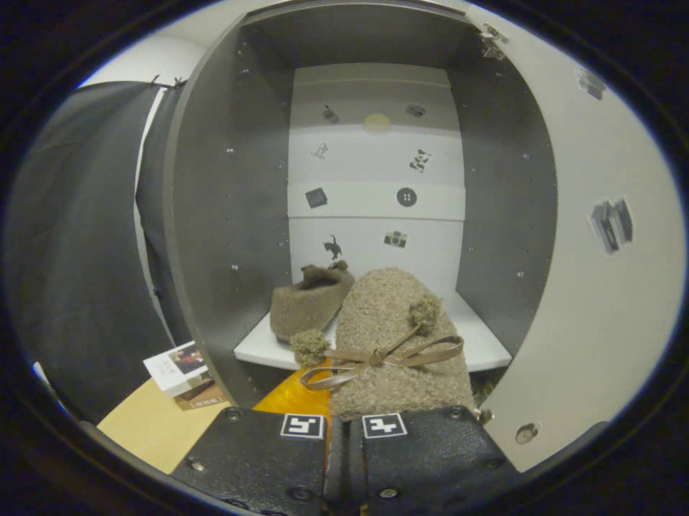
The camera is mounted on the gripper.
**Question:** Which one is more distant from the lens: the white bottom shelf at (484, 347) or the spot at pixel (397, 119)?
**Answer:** The spot at pixel (397, 119)

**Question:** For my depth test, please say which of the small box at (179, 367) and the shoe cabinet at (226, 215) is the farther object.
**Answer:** The small box

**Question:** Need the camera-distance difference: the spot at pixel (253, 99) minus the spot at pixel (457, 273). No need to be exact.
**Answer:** -19 cm

